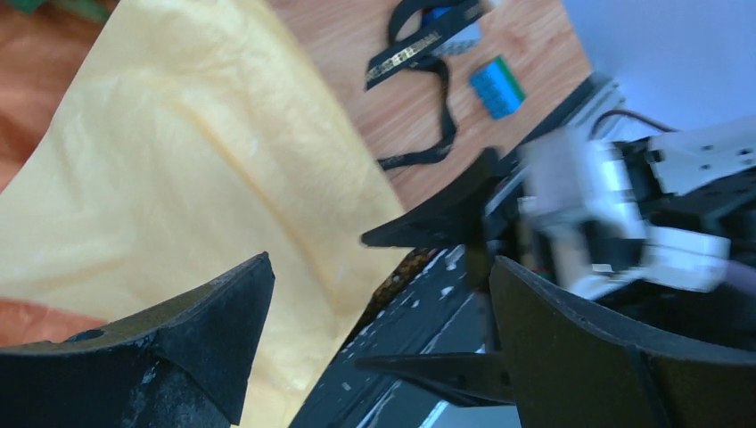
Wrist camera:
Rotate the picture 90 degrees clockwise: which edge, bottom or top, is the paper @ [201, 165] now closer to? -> Top
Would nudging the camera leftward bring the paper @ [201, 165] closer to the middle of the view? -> Yes
